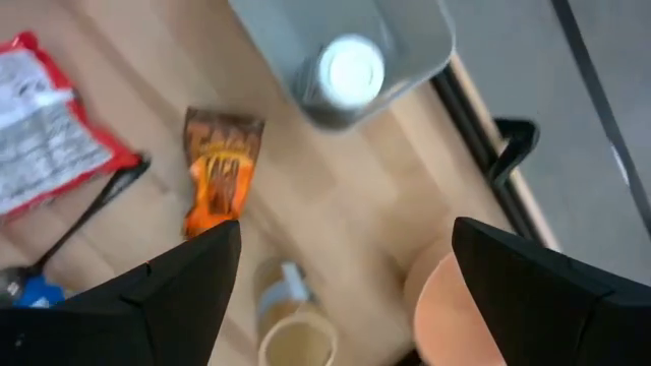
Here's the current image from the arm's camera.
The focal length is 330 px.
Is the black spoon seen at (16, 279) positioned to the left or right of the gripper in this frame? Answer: left
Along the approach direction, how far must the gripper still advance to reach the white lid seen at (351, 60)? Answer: 13.5 centimeters
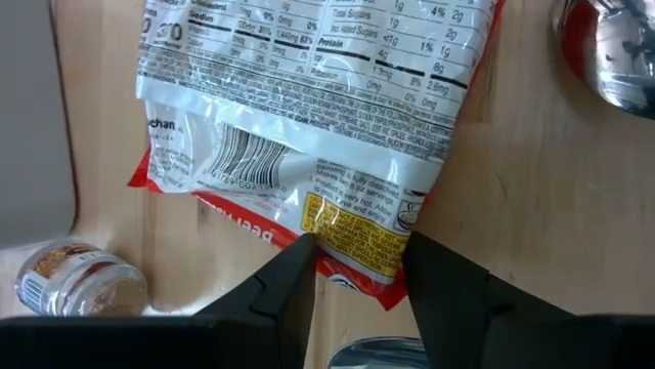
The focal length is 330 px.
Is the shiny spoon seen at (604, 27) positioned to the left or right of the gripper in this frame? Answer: right
